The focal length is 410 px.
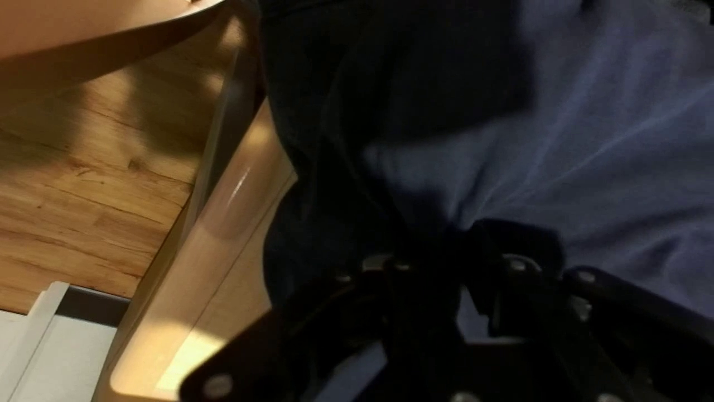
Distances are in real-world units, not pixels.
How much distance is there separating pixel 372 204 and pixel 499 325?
6.1cm

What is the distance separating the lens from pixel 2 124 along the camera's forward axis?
90.1 cm

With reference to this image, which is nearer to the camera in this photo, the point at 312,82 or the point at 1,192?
the point at 312,82

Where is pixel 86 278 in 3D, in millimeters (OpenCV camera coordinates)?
(-783, 218, 1171)

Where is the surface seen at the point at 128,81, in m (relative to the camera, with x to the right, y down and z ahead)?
(-0.513, -0.266, 0.906)

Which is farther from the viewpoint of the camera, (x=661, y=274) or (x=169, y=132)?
(x=169, y=132)

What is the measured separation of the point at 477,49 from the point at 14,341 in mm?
1285

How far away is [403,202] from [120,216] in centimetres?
114.4

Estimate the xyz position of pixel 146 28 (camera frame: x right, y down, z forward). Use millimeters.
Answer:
(-129, -104, 246)

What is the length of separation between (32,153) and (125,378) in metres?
0.931

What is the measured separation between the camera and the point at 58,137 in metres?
0.941

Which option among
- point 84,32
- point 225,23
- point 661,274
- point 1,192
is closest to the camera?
point 661,274

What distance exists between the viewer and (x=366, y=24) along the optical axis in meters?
0.149

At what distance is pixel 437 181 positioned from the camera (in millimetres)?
144

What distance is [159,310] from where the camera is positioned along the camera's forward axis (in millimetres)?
251

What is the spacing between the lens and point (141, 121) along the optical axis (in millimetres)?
961

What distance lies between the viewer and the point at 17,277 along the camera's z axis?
1128 mm

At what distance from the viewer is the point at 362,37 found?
0.148 meters

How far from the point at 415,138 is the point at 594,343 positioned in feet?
0.271

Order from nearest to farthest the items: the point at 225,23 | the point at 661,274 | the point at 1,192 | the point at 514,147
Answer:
the point at 514,147 → the point at 661,274 → the point at 225,23 → the point at 1,192

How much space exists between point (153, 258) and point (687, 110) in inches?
49.77

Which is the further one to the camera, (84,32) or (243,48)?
(243,48)

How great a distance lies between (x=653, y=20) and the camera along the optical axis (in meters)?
0.137
